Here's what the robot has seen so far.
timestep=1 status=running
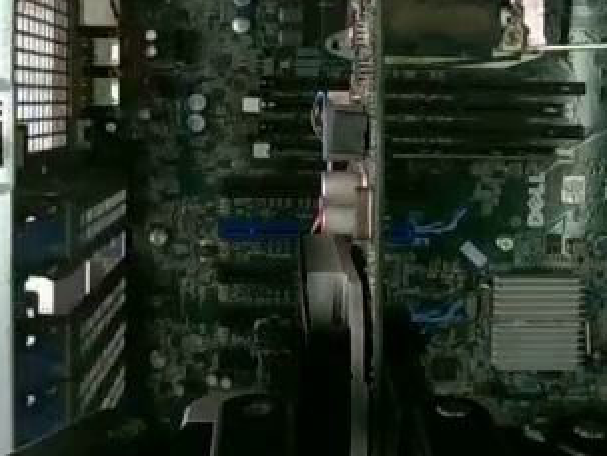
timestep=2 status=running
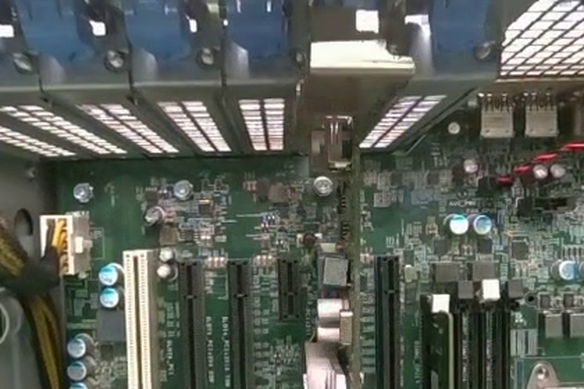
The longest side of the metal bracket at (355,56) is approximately 2.3 cm.
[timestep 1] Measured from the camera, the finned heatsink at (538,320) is 37.0 cm away.
